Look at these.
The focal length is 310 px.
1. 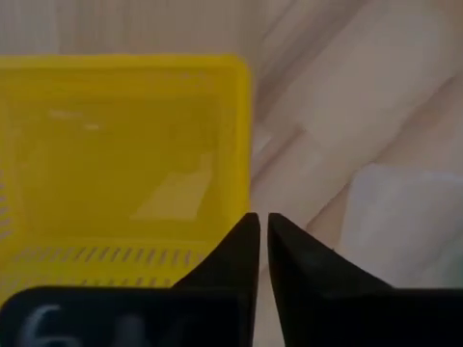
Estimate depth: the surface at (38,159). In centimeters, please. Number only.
32.2

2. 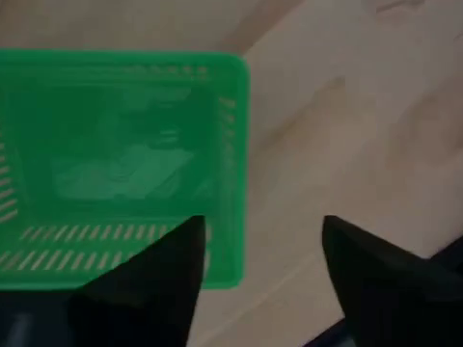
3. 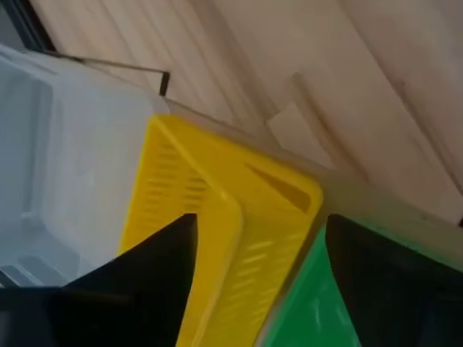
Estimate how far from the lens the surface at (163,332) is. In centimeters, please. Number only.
7.2

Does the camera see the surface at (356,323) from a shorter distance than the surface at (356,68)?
Yes

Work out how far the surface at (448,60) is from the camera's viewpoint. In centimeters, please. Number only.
28.6

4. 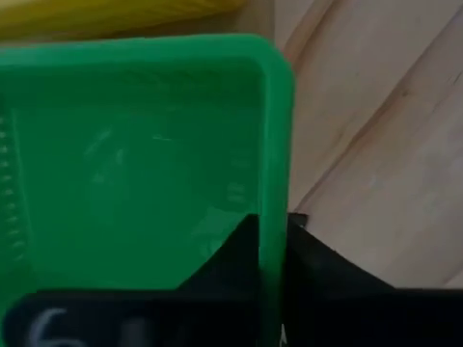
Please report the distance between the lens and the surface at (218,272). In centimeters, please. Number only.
6.5

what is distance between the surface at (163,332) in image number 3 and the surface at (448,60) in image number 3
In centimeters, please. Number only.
33.9

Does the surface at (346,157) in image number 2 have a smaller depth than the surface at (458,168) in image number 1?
Yes

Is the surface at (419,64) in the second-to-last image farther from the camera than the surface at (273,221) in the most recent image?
Yes

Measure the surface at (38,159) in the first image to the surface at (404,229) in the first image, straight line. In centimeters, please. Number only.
39.6

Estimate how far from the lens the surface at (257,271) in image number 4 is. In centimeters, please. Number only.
6.6

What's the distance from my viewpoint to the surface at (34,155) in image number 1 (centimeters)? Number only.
32.1

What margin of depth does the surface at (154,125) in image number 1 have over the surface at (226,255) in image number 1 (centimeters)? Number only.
23.5

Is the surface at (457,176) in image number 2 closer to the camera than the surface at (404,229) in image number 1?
Yes

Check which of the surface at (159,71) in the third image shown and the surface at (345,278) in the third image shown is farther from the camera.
surface at (159,71) in the third image shown

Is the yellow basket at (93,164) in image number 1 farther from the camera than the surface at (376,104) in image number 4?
Yes

